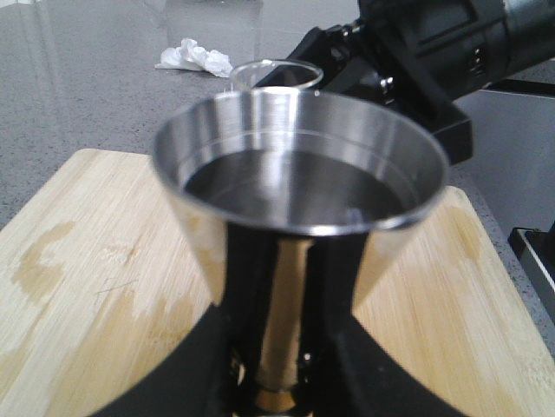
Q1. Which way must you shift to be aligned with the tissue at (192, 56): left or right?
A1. Left

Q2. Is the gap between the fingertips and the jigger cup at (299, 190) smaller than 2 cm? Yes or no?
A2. No

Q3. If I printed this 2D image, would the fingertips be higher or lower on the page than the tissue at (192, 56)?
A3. Lower

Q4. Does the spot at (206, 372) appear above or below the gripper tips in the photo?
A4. Below

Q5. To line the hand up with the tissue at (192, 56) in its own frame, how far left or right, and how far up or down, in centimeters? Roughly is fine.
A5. 9 cm to the left, then 4 cm up

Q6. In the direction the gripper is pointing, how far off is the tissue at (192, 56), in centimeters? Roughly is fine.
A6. 41 cm

